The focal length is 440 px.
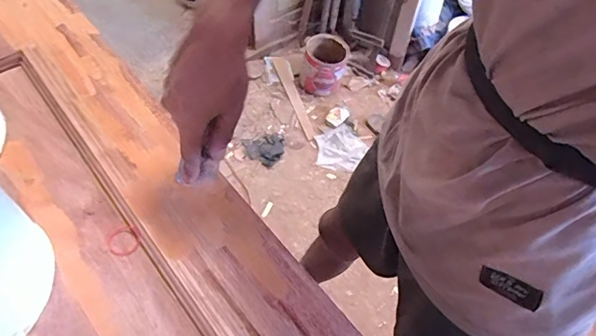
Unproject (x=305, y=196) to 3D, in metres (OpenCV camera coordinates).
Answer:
(0.025, 0.102, 1.569)

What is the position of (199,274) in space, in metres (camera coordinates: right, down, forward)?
(-0.096, 0.104, 0.437)

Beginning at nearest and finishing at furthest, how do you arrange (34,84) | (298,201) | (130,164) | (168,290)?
(168,290), (130,164), (34,84), (298,201)

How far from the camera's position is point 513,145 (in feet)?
1.190

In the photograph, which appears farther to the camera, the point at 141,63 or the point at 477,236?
the point at 141,63

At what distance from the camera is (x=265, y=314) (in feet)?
1.358

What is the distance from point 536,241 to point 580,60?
18.5cm

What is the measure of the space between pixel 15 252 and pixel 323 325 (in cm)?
27.5

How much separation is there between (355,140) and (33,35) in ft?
4.025

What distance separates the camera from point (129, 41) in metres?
2.125

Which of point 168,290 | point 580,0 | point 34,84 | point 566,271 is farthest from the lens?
point 34,84

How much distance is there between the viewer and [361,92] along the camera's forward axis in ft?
6.225

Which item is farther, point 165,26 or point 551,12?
point 165,26

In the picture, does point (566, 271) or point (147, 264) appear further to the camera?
point (147, 264)

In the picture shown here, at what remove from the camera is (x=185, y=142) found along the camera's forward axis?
1.347ft

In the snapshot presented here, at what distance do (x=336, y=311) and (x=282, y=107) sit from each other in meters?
1.429

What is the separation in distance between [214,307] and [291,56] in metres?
1.672

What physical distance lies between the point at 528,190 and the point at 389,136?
10.41 inches

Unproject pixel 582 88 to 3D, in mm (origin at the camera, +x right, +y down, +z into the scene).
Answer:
(174, -49, 266)

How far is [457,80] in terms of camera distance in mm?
413

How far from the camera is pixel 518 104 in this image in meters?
0.328

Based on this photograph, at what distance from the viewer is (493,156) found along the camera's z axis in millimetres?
373

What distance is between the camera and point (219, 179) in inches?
19.40
